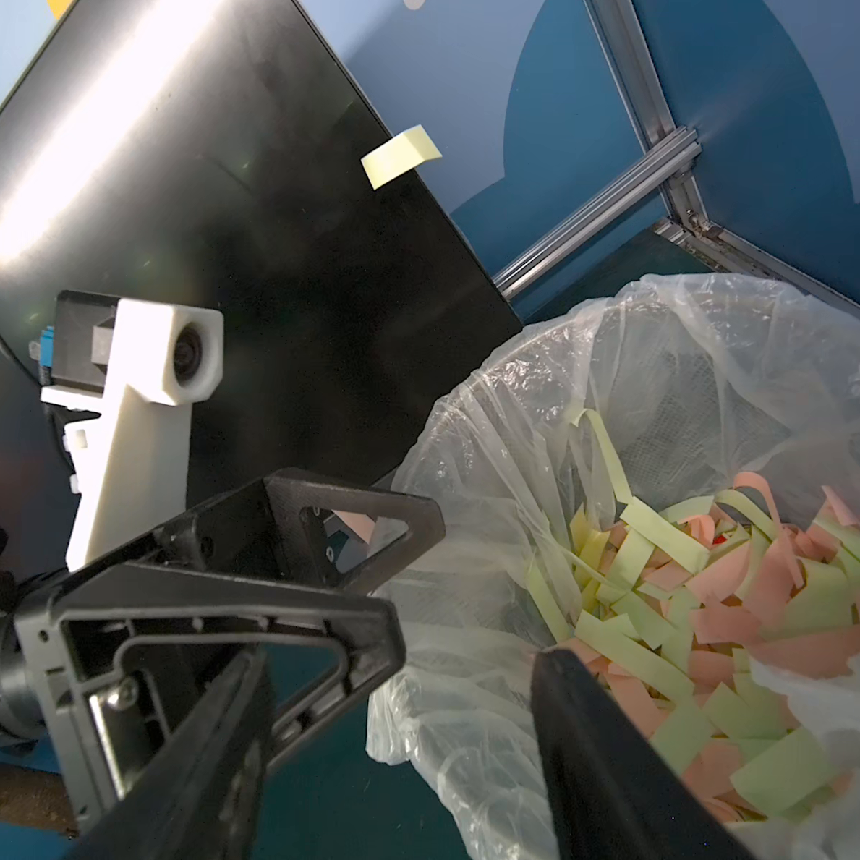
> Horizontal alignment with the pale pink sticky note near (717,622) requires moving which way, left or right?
Right, I think.
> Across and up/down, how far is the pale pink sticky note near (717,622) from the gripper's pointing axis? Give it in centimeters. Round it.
The alignment correction needed for the pale pink sticky note near (717,622) in the end effector's frame is 20 cm to the right and 15 cm down.
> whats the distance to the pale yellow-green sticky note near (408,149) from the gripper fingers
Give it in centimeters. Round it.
The gap is 28 cm.
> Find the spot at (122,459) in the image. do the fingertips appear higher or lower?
The fingertips are lower in the image.
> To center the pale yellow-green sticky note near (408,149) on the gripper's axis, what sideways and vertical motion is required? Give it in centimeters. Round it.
Go 1 cm to the right and 9 cm up.
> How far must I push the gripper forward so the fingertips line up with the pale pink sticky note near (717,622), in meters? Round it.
0.15 m from the fingertips.
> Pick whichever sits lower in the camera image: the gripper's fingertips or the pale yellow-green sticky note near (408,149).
In the camera image, the gripper's fingertips appear lower than the pale yellow-green sticky note near (408,149).
